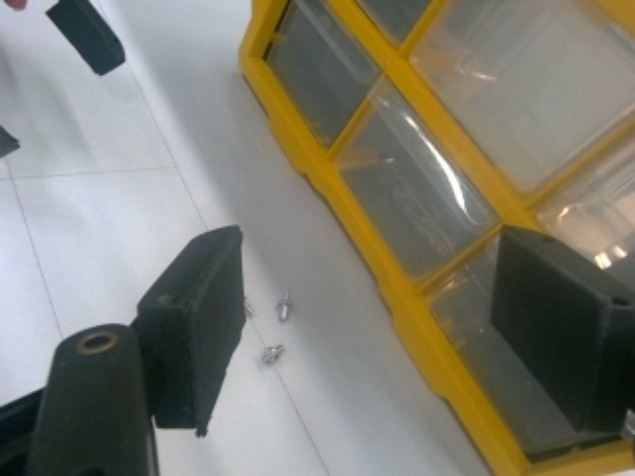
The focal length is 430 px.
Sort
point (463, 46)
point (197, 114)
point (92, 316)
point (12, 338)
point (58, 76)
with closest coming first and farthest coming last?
point (12, 338) < point (92, 316) < point (463, 46) < point (58, 76) < point (197, 114)

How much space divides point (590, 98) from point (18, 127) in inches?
11.92

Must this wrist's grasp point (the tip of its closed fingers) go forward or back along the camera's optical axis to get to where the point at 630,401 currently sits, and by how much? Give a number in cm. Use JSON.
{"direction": "back", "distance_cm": 4.2}

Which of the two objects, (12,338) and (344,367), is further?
(344,367)

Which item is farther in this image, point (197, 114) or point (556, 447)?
point (197, 114)

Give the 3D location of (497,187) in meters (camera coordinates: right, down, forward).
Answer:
(0.097, -0.027, 0.230)

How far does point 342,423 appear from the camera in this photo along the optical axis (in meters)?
0.238

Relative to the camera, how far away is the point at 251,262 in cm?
27.2

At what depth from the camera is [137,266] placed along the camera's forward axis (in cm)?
23.7

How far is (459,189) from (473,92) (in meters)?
0.054

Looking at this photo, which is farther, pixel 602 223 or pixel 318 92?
pixel 318 92

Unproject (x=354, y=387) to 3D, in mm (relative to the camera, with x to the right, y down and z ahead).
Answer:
(22, 89, 254)

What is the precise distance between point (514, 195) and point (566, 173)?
2.8cm

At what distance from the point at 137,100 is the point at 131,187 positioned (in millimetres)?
81

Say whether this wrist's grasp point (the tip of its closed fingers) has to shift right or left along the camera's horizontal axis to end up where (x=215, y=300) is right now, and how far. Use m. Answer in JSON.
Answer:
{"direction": "left", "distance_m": 0.031}

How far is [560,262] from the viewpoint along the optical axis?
3.24 inches

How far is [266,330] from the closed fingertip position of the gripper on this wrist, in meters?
0.151

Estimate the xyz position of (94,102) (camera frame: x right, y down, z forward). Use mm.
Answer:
(-148, -90, 288)

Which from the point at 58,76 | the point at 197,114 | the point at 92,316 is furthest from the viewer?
the point at 197,114

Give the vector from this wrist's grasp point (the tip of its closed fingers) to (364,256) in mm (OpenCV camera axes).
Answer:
(22, 5, 196)

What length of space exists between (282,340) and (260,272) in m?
0.046

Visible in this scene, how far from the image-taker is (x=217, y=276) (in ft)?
0.274

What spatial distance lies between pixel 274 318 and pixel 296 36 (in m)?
0.220

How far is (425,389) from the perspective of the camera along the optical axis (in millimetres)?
277

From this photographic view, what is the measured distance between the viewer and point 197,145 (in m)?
0.310

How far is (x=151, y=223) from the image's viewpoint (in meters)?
0.257

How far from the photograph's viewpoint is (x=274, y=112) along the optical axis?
0.346m
